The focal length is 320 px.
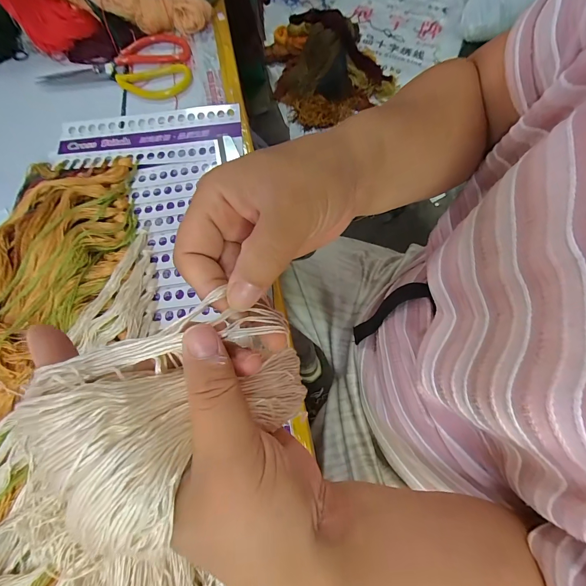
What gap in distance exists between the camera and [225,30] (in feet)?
1.578

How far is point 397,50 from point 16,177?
1.336 m

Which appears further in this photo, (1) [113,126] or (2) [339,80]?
(2) [339,80]

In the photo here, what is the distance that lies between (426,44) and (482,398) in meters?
1.498

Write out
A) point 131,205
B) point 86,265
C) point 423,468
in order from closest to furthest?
point 423,468, point 86,265, point 131,205

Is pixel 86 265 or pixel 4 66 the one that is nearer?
pixel 86 265

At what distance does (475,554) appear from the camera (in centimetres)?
18.3

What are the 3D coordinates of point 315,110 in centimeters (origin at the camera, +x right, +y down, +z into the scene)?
(8.0, -64.1, 113.1)

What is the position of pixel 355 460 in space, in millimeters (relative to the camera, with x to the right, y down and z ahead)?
(78, 208, 400)

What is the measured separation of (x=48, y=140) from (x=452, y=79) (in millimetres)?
535

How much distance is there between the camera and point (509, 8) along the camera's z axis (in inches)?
42.34

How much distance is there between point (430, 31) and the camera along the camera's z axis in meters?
1.247

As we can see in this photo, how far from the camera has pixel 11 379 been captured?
30.7cm

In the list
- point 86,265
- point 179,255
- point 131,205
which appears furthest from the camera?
point 131,205

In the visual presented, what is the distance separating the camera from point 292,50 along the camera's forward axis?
46.92 inches

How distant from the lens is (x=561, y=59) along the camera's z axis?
0.202 metres

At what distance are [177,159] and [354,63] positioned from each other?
106.1 cm

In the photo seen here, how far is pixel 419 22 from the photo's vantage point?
4.162 ft

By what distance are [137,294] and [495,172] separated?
37.2 cm

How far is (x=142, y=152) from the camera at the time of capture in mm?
419

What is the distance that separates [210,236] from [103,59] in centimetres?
49.2

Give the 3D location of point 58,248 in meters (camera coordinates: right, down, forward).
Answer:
(-0.254, -0.048, 0.348)
